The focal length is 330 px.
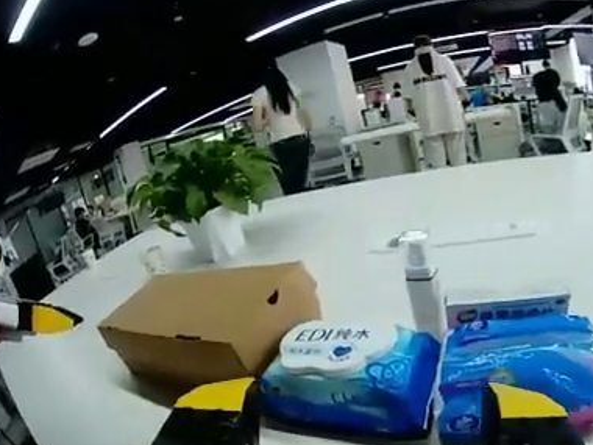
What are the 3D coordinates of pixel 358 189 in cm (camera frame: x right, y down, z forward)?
(20.6, -11.0, 109.3)

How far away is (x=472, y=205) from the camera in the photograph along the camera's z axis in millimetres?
632

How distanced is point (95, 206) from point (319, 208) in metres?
5.52

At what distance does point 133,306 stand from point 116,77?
178.90 inches

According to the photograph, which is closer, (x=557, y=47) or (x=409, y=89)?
(x=409, y=89)

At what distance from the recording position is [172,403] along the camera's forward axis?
0.34 m

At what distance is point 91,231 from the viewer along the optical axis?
4.90m

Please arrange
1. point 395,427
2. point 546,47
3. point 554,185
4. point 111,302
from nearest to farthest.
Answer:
point 395,427
point 554,185
point 111,302
point 546,47

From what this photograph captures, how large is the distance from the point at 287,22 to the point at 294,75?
1.57m

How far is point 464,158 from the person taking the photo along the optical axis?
256.3 cm

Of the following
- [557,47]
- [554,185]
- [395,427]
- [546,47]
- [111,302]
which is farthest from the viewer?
[557,47]

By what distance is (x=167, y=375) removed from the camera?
361mm

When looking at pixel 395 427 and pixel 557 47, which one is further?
pixel 557 47

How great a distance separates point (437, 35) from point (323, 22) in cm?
220.7

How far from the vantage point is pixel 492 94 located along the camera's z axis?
4427 millimetres

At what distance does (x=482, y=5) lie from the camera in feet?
13.55

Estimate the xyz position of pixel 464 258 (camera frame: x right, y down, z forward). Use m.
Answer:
(0.247, 0.053, 0.442)

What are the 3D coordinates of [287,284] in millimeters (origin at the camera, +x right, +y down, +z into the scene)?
(-10, 67, 355)

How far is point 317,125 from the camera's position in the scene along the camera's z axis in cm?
544.2

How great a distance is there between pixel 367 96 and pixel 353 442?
6169mm

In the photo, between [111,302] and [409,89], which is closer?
[111,302]

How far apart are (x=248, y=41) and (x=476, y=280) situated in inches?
185.48

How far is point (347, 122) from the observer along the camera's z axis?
17.270 ft
